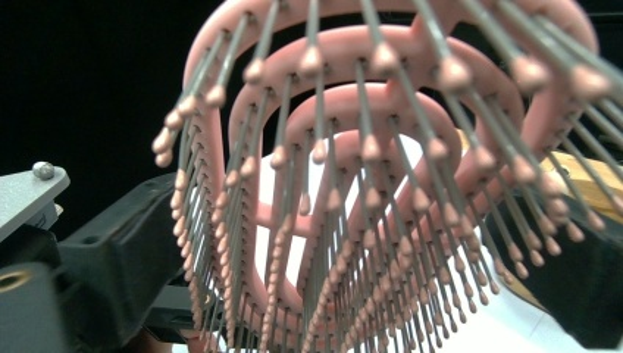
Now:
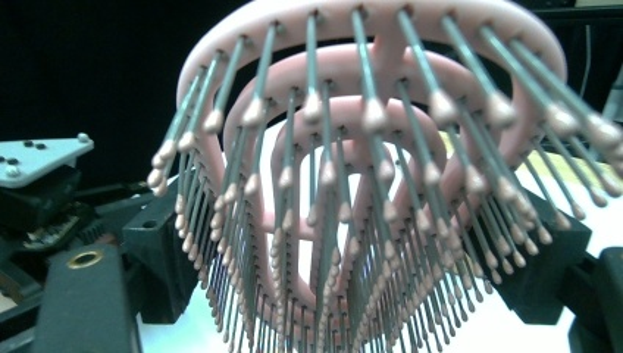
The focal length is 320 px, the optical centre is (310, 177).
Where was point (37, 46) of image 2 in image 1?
[96, 37]
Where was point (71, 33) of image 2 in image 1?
[128, 25]
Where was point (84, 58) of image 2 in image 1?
[138, 50]
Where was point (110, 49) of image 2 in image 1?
[163, 42]
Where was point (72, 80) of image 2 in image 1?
[125, 71]
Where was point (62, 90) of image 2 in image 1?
[115, 81]
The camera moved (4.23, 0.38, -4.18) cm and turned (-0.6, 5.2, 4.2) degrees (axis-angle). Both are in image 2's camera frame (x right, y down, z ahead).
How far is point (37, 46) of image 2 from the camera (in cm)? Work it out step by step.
Same point in image 1: (96, 37)
Lens distortion: small
Without the rotation = (96, 37) rotated by (0.6, -5.2, -4.2) degrees = (39, 41)
Disparity in y = 41 - 46 = -5 px, too small to triangulate
Depth ≈ 82.6 cm
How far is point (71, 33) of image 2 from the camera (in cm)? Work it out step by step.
Same point in image 1: (128, 25)
Lens distortion: small
Without the rotation = (128, 25) rotated by (0.6, -5.2, -4.2) degrees = (74, 27)
Disparity in y = 27 - 33 = -6 px, too small to triangulate
Depth ≈ 85.9 cm
